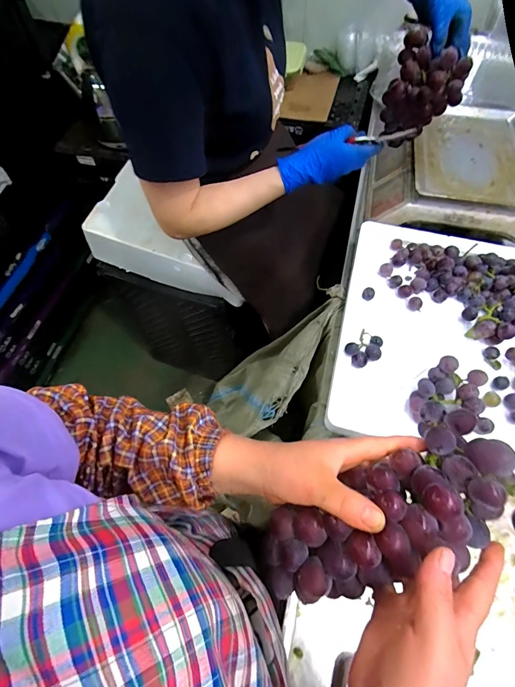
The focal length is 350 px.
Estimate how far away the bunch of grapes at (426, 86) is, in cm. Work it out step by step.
Edge pixels: (428, 36), (388, 143)
Actual size ~ 19.5 cm
Apparent size = sqrt((428 - 388)**2 + (143 - 36)**2) = 114 px
Depth = focal length * actual size / apparent size = 350 * 19.5 / 114 = 59.9 cm
